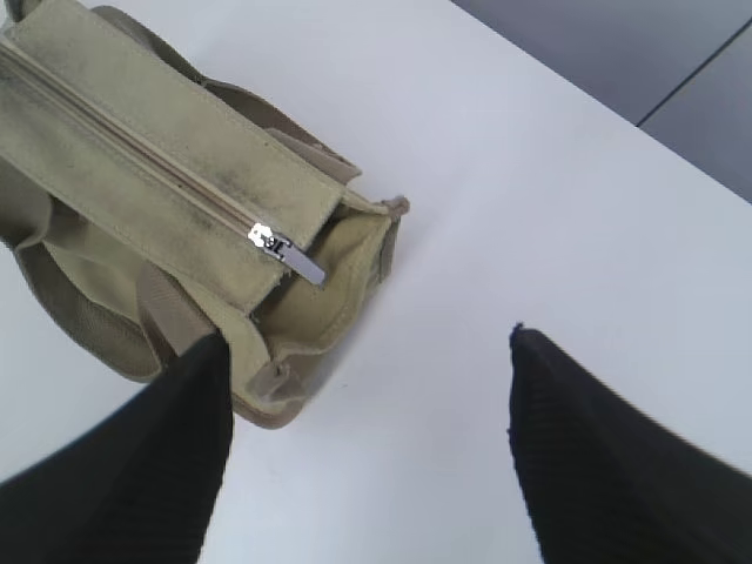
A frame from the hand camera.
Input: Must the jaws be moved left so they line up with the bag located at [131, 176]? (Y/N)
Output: Y
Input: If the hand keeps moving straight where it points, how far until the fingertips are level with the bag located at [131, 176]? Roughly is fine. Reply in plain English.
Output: Along the gripper's pointing direction, the bag located at [131, 176] lies ahead of the fingertips by 17 centimeters.
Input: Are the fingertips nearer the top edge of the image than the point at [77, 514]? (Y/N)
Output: Y.
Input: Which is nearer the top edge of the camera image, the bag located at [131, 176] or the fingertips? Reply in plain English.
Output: The bag located at [131, 176] is closer to the top edge than the fingertips.
